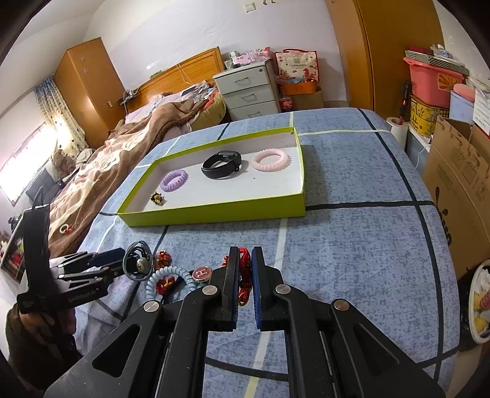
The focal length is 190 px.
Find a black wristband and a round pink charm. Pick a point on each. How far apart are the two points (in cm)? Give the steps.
Black wristband: at (232, 158), depth ≈ 28.6 cm
Round pink charm: at (201, 274), depth ≈ 16.8 cm
Offset in the image plane ≈ 14.1 cm
Depth offset = 28.6 − 16.8 = 11.8 cm
Distance = √(offset in the image plane² + depth offset²) = √(14.1² + 11.8²) = 18.4 cm
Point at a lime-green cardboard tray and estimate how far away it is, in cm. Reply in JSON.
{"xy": [283, 206], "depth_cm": 17.9}
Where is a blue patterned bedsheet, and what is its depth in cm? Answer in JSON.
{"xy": [368, 243], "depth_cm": 14.1}
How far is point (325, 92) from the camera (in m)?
1.398
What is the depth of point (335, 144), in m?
0.253
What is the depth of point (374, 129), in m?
0.251
